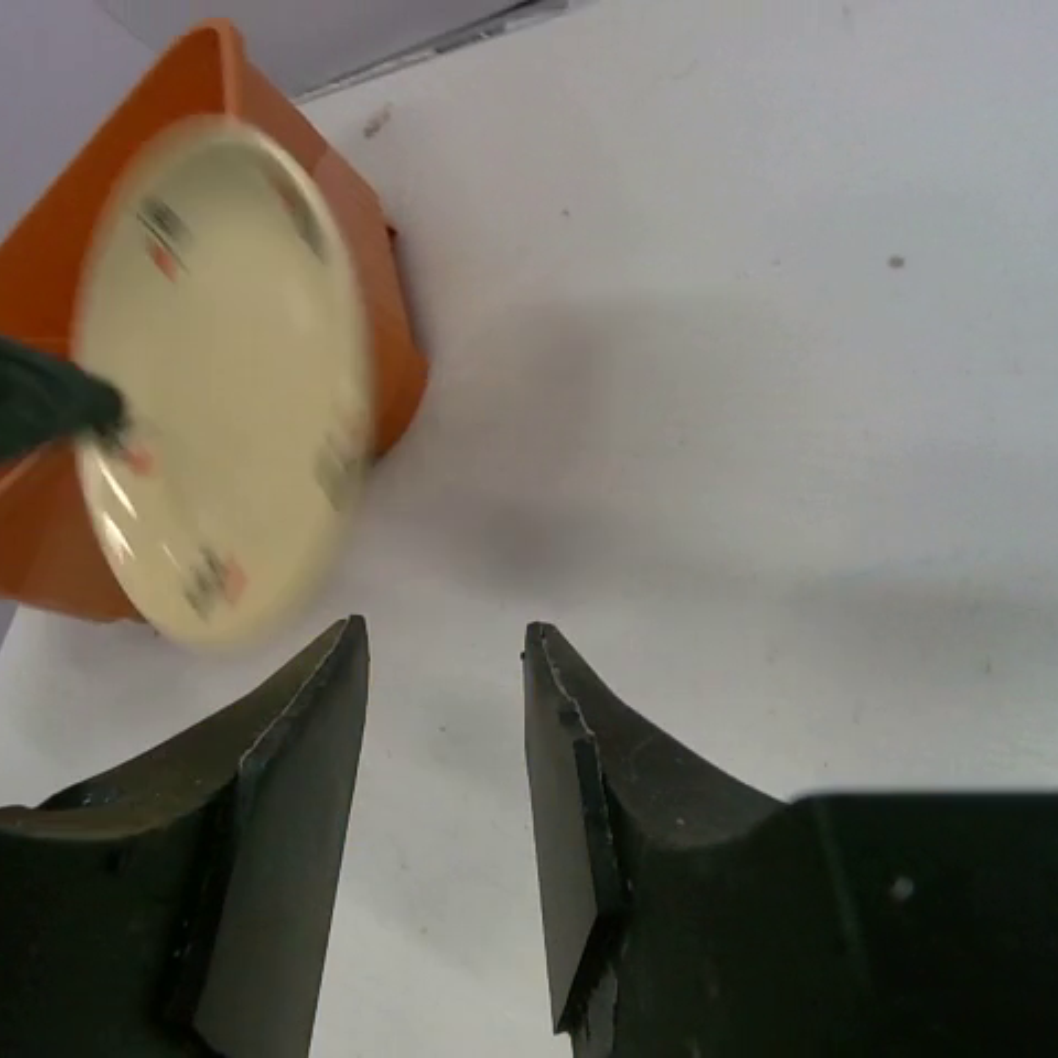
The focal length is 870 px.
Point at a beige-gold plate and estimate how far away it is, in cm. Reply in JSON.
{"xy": [219, 314], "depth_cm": 27.7}
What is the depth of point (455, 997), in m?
0.380
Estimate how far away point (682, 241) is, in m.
0.451
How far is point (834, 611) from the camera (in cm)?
33.6
